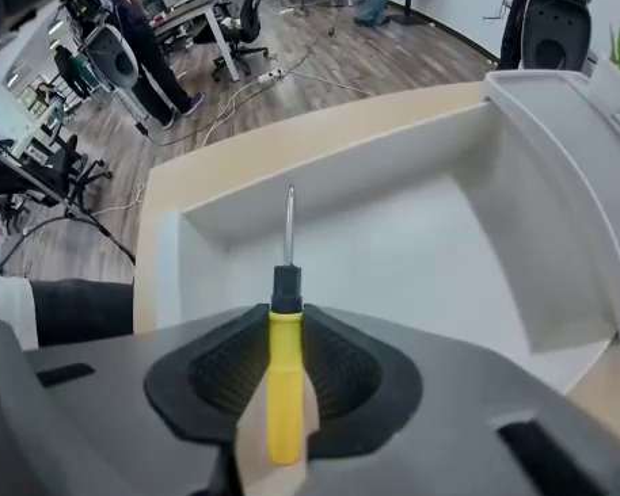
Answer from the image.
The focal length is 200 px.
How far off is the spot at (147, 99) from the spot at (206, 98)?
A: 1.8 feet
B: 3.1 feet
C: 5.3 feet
A
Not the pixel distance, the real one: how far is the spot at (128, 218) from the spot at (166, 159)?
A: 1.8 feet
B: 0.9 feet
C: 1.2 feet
A
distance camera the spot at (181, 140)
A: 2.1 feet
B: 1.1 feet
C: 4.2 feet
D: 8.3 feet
C
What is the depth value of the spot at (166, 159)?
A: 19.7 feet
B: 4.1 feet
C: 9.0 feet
B
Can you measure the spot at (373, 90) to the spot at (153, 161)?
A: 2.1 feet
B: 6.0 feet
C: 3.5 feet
B
